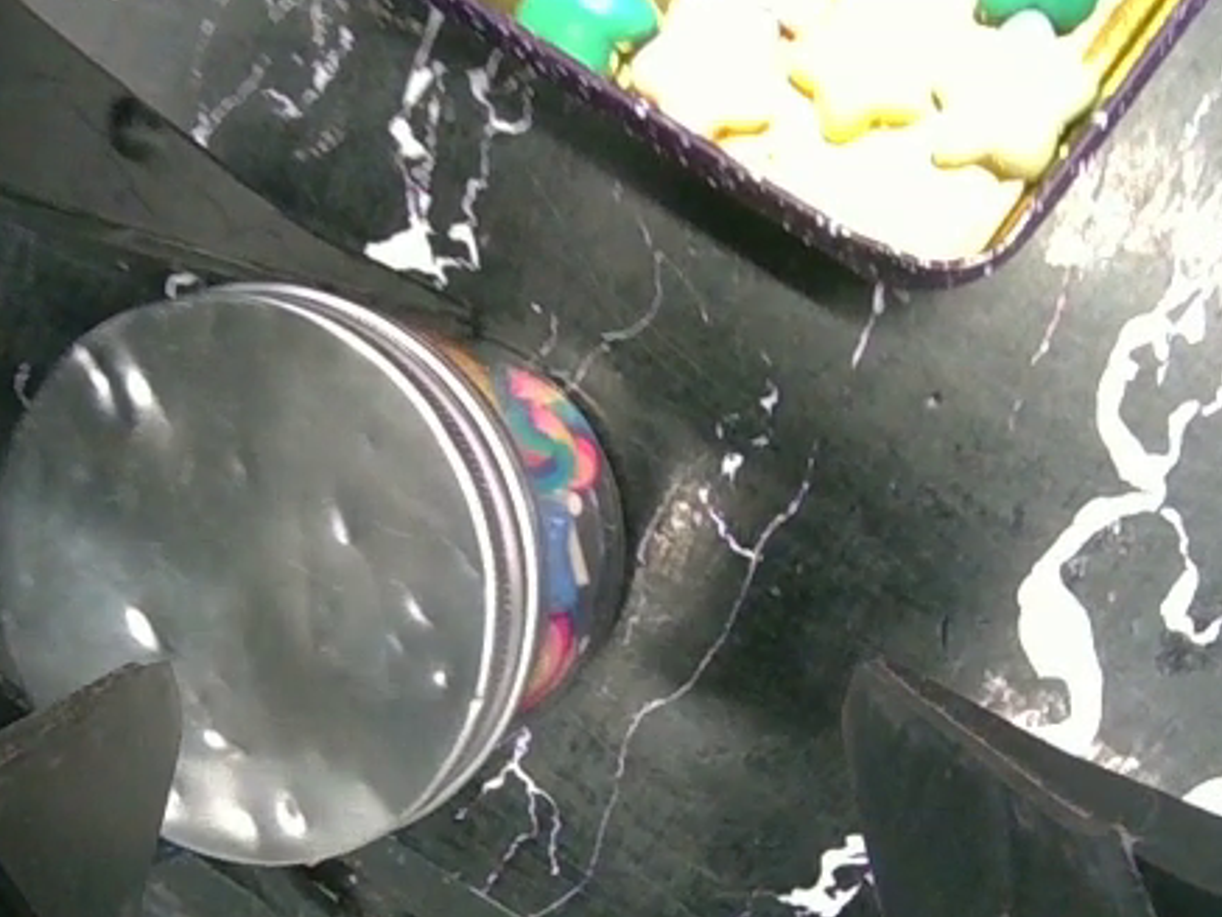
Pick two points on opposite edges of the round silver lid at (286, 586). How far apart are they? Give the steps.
Physical size ≈ 7.9 cm
Opposite edges: (67, 357), (460, 767)
Size in the image = √((460 − 67)² + (767 − 357)²) = 568 px
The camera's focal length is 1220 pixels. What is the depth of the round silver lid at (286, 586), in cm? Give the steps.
Distance from the camera = focal length × physical size ÷ size in the image = 1220 × 7.9 ÷ 568 = 17.0 cm
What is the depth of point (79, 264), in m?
0.25
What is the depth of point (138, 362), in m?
0.17
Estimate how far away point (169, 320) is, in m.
0.17
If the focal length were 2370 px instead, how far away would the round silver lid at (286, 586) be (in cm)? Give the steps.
Distance from the camera = focal length × physical size ÷ size in the image = 2370 × 7.9 ÷ 568 = 33.0 cm
